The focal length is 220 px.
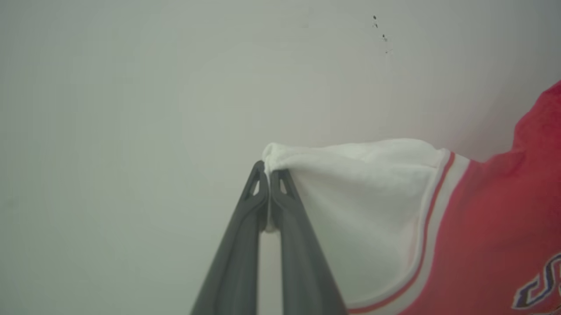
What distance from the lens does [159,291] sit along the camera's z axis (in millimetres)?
305

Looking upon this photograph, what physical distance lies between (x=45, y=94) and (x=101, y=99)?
0.076 metres

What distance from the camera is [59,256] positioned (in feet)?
0.934

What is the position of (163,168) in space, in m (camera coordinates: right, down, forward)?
(-0.156, 0.024, 0.286)

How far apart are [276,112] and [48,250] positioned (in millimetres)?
379

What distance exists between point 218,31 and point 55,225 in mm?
351

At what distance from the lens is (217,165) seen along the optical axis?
291 millimetres

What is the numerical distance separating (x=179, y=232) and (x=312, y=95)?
272mm

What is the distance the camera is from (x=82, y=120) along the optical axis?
0.914ft

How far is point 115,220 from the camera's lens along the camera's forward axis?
0.287 meters

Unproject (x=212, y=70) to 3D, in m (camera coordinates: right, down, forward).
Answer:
(-0.093, -0.111, 0.296)

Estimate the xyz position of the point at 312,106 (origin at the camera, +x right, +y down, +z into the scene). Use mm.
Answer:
(48, -65, 313)

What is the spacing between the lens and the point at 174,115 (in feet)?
0.953

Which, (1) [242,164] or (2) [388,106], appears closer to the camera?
(1) [242,164]

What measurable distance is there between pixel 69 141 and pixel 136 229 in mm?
149

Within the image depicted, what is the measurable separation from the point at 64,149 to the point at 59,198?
68 millimetres

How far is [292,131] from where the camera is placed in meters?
0.306

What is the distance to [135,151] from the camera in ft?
0.933

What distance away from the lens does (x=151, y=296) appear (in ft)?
0.999

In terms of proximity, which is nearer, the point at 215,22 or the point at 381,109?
the point at 215,22
